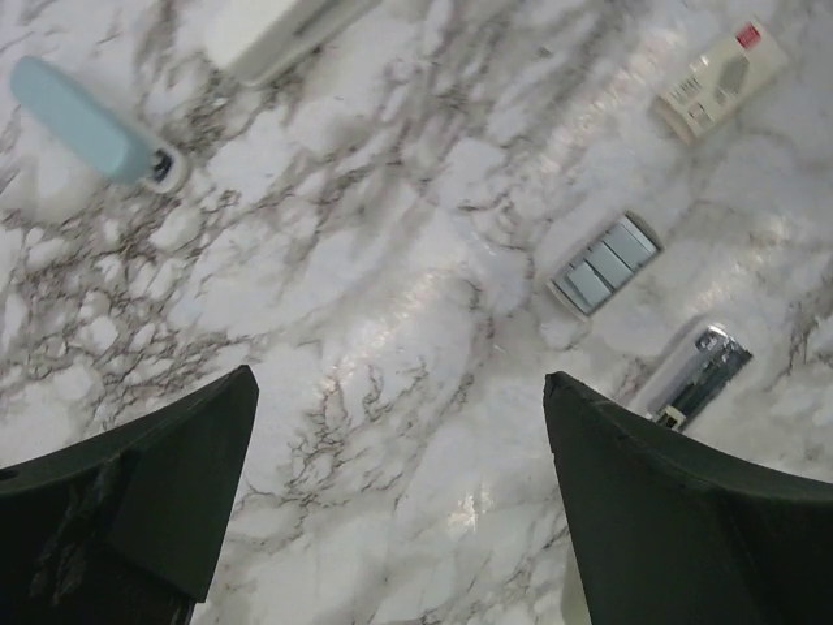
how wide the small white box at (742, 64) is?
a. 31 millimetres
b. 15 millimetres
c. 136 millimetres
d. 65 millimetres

a

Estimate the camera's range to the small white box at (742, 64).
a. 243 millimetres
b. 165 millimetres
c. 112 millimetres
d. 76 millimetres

a

